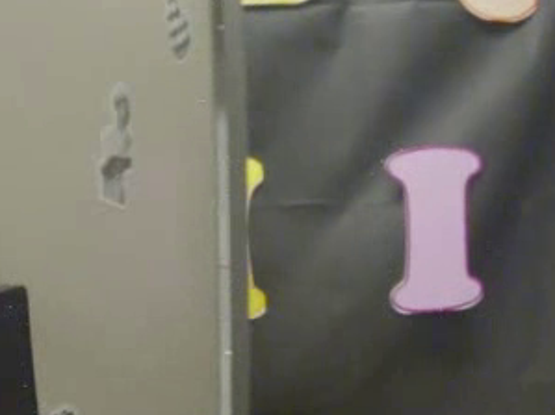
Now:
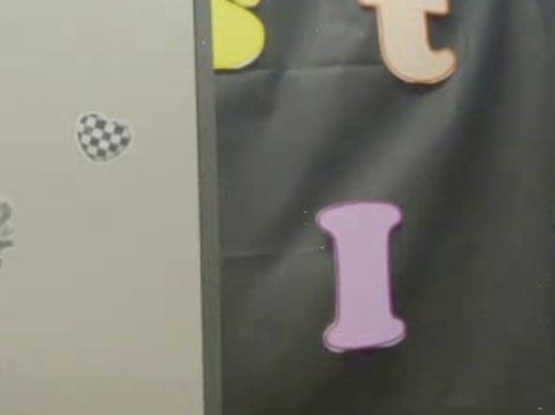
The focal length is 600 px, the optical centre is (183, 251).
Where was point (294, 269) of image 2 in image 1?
[359, 221]
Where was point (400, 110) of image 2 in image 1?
[477, 50]
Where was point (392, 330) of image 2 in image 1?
[467, 292]
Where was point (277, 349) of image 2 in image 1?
[339, 308]
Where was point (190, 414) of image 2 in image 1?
[216, 379]
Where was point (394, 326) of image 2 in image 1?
[470, 288]
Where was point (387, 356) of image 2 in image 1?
[461, 321]
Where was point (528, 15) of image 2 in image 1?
out of view
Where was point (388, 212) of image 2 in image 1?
[466, 160]
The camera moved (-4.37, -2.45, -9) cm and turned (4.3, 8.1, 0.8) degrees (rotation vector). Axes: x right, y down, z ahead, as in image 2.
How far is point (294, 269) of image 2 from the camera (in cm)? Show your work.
Match in image 1: (359, 221)
Lens distortion: too large to triangulate
Estimated depth ≈ 107.8 cm
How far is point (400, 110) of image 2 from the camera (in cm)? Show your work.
Match in image 1: (477, 50)
Lens distortion: too large to triangulate
Estimated depth ≈ 107.8 cm
